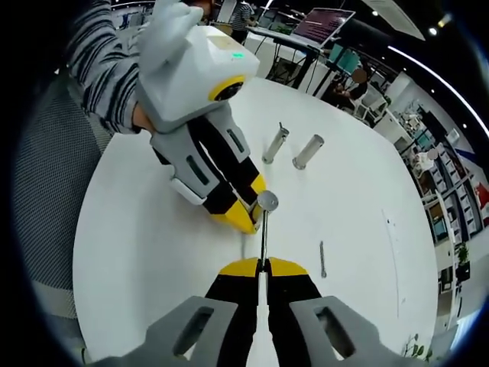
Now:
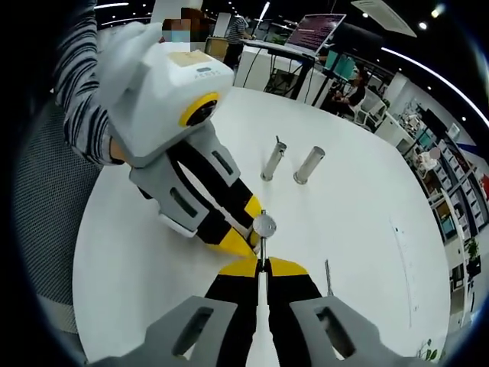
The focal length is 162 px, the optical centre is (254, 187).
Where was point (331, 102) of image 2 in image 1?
[332, 94]
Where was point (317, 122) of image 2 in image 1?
[318, 113]
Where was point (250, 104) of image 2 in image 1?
[254, 90]
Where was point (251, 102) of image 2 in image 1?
[255, 89]
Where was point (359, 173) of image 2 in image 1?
[355, 165]
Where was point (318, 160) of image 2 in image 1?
[317, 148]
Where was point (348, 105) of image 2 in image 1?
[349, 99]
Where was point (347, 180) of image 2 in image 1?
[343, 169]
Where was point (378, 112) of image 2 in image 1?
[378, 108]
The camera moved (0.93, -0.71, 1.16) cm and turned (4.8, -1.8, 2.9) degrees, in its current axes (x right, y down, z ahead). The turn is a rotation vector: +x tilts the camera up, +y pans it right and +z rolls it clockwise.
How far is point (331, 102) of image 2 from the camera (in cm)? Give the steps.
In image 1: (332, 94)
Lens distortion: too large to triangulate
Estimated depth ≈ 175.2 cm
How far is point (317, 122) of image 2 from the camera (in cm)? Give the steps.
In image 1: (318, 113)
Lens distortion: too large to triangulate
Estimated depth ≈ 42.8 cm
